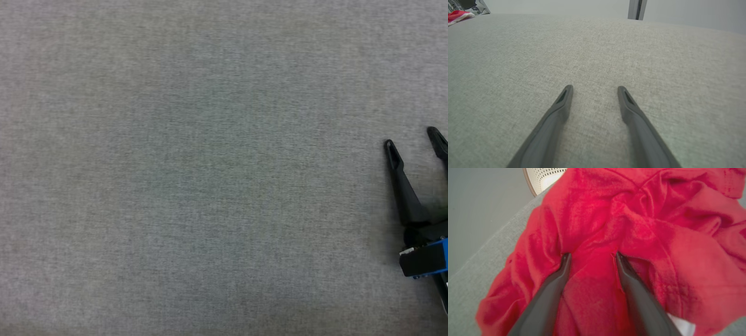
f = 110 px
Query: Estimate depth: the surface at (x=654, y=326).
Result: about 2 in
